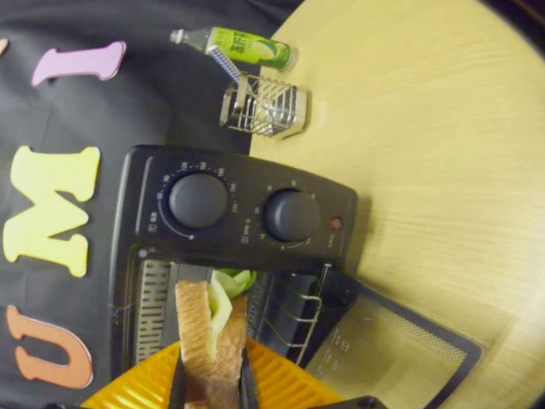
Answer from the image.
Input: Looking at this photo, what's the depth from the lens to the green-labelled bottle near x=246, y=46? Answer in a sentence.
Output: The green-labelled bottle near x=246, y=46 is at a depth of 33.8 centimeters.
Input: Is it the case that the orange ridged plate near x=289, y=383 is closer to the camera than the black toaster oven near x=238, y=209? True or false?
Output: true
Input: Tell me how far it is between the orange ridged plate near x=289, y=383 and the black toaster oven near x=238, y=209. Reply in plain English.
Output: Straight-line distance, the orange ridged plate near x=289, y=383 to the black toaster oven near x=238, y=209: 10.3 centimeters.
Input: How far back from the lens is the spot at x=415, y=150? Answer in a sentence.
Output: Looking through the camera, the spot at x=415, y=150 is about 18.3 centimeters away.
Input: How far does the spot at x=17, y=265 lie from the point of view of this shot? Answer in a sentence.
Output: The range from the camera to the spot at x=17, y=265 is 43.6 centimeters.
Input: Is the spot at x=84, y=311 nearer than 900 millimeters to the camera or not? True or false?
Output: true
